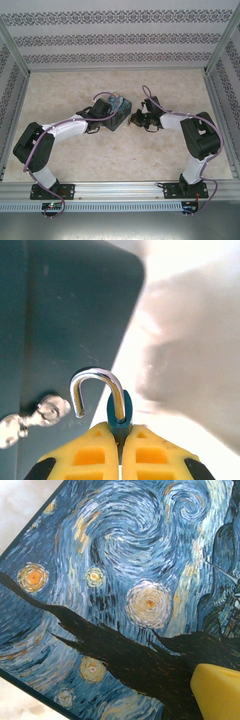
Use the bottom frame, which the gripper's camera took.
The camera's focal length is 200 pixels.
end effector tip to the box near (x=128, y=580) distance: 5 centimetres.
